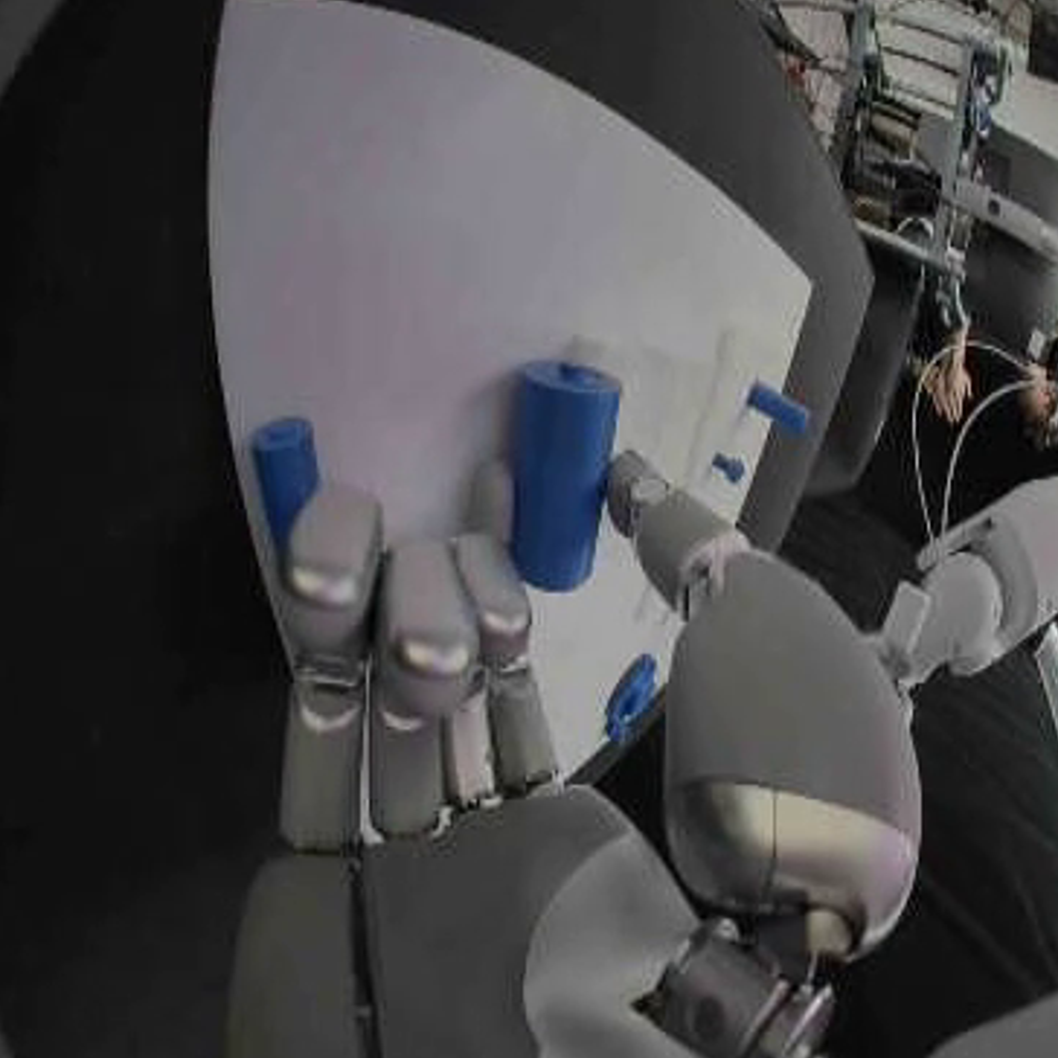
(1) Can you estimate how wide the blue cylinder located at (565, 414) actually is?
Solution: 2.9 cm.
